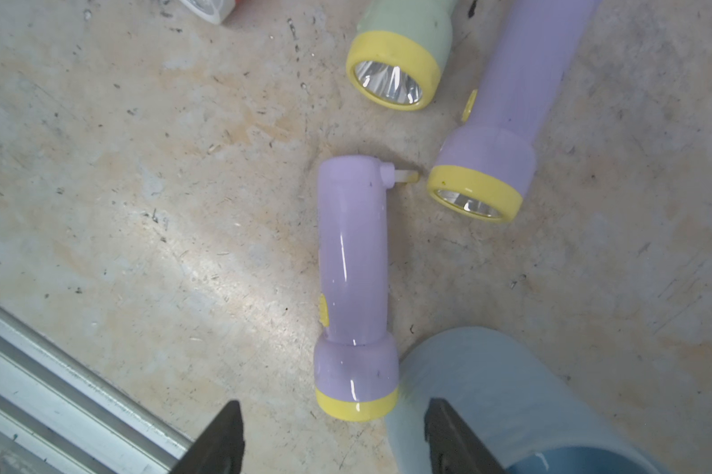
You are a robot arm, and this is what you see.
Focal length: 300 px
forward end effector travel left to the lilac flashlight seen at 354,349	4.5cm
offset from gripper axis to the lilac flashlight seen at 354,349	right: 0.7cm and down: 2.3cm
